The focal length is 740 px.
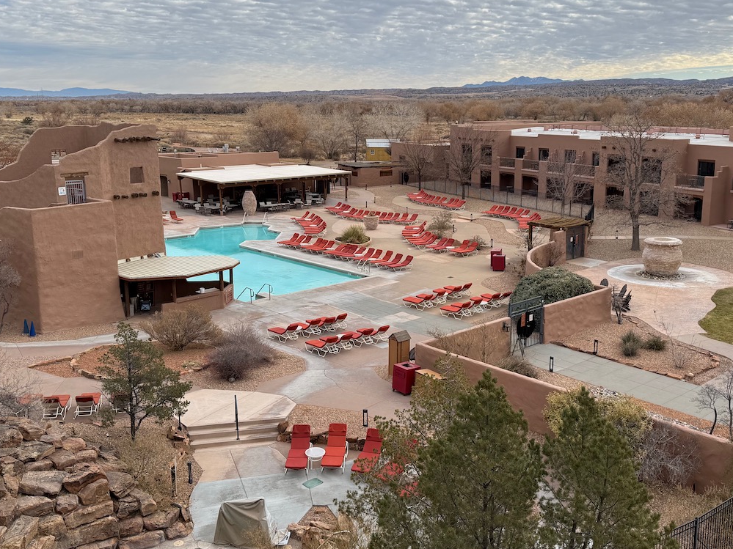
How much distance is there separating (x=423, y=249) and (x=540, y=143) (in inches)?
773

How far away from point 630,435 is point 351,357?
9.76 meters

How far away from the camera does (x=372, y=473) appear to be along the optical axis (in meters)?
9.46

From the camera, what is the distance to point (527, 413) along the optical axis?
1728 cm

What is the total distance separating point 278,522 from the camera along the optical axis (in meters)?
13.7

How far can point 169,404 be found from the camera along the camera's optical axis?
16.6 metres

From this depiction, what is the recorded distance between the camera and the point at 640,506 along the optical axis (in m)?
7.02

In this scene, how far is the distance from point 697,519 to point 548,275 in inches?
587

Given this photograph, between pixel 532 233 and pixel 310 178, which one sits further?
pixel 310 178

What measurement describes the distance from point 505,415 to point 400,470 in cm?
296

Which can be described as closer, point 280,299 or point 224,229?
point 280,299

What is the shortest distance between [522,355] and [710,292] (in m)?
10.8

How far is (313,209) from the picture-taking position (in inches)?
2007

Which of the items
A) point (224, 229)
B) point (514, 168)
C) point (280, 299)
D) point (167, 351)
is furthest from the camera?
point (514, 168)

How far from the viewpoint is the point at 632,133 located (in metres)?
39.0

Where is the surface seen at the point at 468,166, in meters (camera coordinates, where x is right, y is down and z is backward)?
(7.57, -8.00, -54.83)

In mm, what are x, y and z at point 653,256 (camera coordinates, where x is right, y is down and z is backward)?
(11658, -717, -29887)

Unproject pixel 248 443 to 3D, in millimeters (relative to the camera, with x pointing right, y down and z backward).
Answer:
(-2686, 3844, -17089)

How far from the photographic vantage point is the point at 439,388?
463 inches

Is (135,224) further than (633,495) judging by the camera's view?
Yes

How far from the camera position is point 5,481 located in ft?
45.3

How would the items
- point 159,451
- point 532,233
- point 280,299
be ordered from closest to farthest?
1. point 159,451
2. point 280,299
3. point 532,233

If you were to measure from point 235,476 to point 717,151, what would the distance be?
1406 inches
